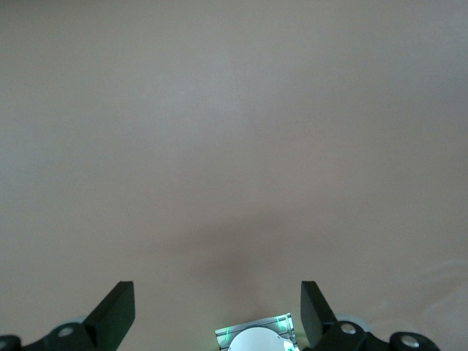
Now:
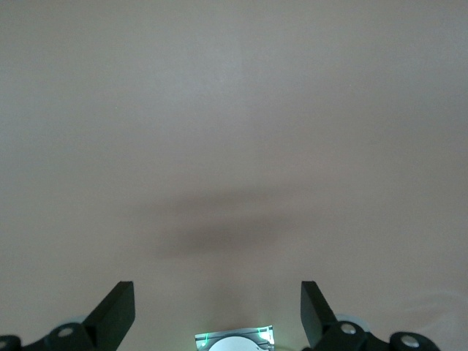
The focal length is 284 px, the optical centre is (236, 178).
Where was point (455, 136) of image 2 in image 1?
[441, 105]
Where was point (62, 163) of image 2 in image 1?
[73, 173]
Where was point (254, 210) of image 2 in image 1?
[259, 198]
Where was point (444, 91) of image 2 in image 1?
[424, 64]
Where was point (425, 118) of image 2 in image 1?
[410, 91]
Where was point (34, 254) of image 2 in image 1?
[53, 264]
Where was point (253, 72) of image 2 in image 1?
[242, 67]
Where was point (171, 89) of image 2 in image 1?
[168, 92]
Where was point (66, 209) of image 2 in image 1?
[80, 216]
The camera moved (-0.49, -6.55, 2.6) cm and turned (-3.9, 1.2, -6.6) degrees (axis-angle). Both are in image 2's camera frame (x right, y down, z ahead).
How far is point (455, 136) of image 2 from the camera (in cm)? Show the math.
In image 1: (441, 105)
Lens distortion: small
With the camera's turn undone = (441, 105) rotated by (3.9, -1.2, 6.6) degrees = (444, 109)
Parallax in y = 109 - 136 = -27 px
Pixels from centre = 109 - 178 = -69 px
Depth = (focal length × move down - pixels from centre × move ahead) / parallax = (284 × (-6.55) - (-69) × 2.6) / (-27) = (-1860.2 - (-179.4)) / (-27) = -1680.8 / (-27) = 62.3 cm
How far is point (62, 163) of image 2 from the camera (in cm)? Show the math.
In image 1: (73, 173)
Lens distortion: small
With the camera's turn undone = (73, 173) rotated by (3.9, -1.2, 6.6) degrees = (67, 134)
Parallax in y = 134 - 163 = -29 px
Pixels from centre = 134 - 178 = -44 px
Depth = (focal length × move down - pixels from centre × move ahead) / parallax = (284 × (-6.55) - (-44) × 2.6) / (-29) = (-1860.2 - (-114.4)) / (-29) = -1745.8 / (-29) = 60.2 cm
